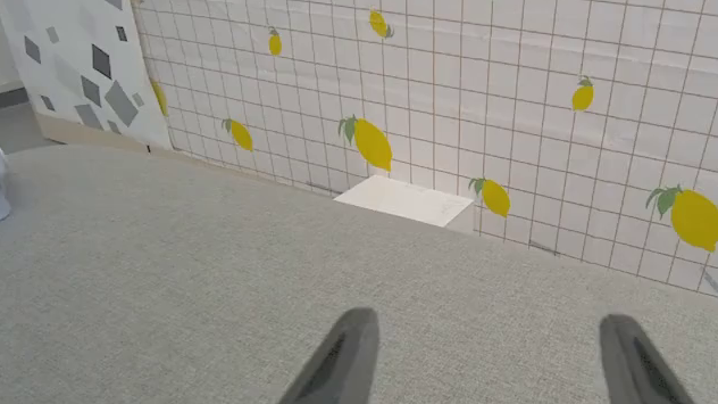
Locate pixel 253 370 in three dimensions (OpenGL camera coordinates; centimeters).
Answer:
(-5.4, -8.7, -29.3)

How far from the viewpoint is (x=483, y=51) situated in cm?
82.0

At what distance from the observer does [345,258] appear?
0.390 m

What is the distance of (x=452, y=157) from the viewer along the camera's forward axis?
3.021 feet

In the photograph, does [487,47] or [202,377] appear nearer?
[202,377]

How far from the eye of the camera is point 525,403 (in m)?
0.256

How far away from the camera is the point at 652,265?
76.7cm

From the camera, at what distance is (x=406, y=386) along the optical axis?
0.272 m

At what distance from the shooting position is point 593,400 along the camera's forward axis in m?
0.254

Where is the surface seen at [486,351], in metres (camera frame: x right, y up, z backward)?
(0.068, -0.081, -0.291)

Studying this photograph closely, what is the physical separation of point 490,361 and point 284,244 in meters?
0.184

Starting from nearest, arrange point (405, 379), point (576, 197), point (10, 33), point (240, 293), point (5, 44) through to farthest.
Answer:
point (405, 379), point (240, 293), point (576, 197), point (10, 33), point (5, 44)

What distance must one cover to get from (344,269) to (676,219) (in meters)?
0.576

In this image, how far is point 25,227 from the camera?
46.2cm

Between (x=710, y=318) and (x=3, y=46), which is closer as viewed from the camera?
(x=710, y=318)

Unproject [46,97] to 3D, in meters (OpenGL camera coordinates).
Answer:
(-0.748, 0.245, -1.546)

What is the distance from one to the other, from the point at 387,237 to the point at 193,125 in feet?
3.090

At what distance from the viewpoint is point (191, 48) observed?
1.179m

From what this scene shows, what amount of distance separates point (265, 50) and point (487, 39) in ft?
1.411

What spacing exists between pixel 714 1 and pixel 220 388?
672mm

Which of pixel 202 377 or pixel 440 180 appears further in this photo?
pixel 440 180

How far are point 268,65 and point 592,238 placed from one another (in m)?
0.644

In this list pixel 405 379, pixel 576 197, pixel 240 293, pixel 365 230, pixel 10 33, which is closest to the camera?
pixel 405 379
